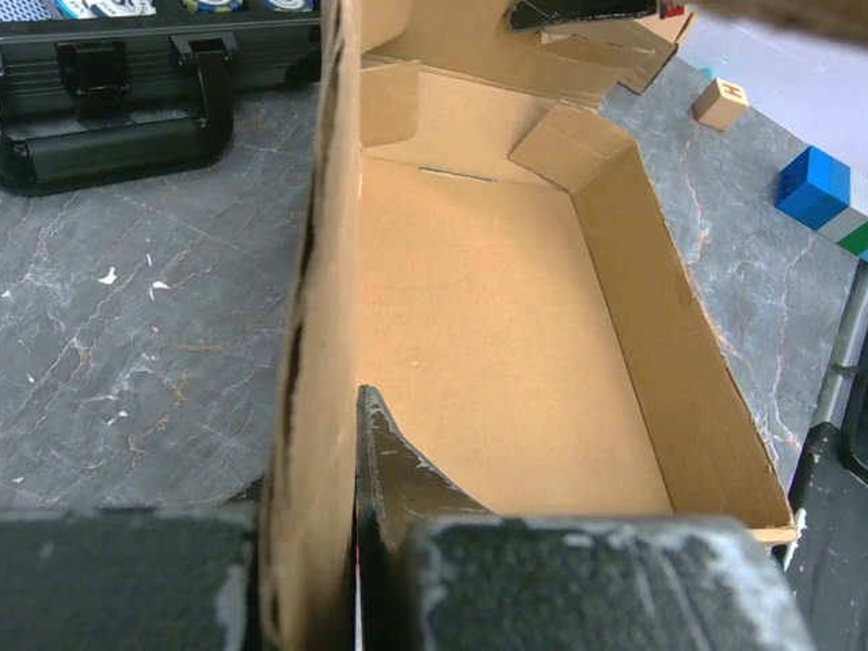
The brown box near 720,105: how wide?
39 mm
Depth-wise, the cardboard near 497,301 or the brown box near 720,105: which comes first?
The cardboard
